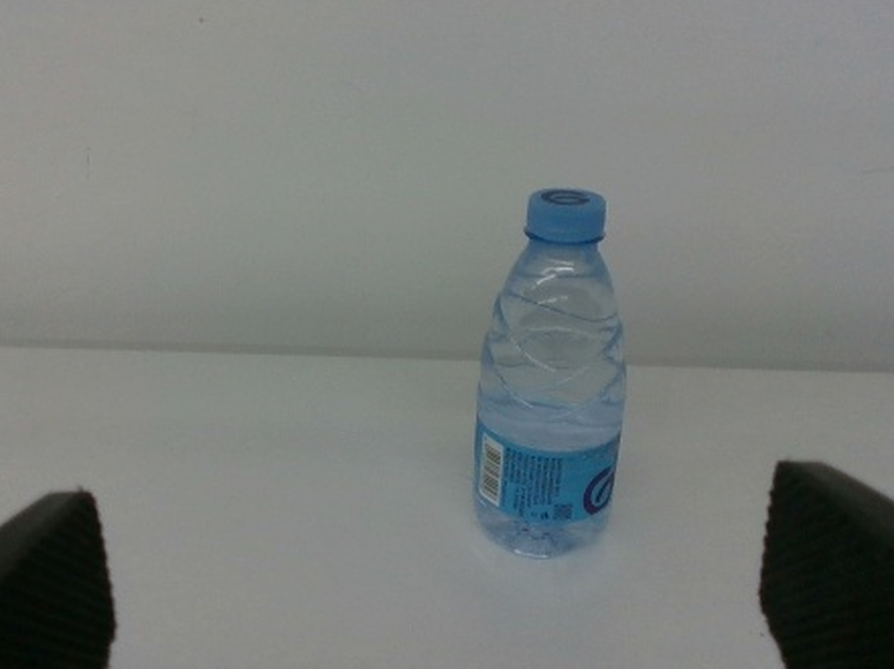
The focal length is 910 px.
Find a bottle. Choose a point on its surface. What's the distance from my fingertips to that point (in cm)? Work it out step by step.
Where the fingertips would meet: pixel (447, 571), depth ≈ 11.9 cm
Bottle: pixel (552, 388), depth ≈ 37.0 cm
Ahead = object depth − fingertip depth = 37.0 − 11.9 = 25.1 cm
Right of the fingertips ≈ 5.8 cm
Down from the fingertips ≈ -0.6 cm
Distance = √(ahead² + right² + down²) = √(25.1² + 5.8² + (-0.6)²) = 25.8 cm
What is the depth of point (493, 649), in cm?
38.3
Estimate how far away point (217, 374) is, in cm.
59.8
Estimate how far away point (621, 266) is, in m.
0.639
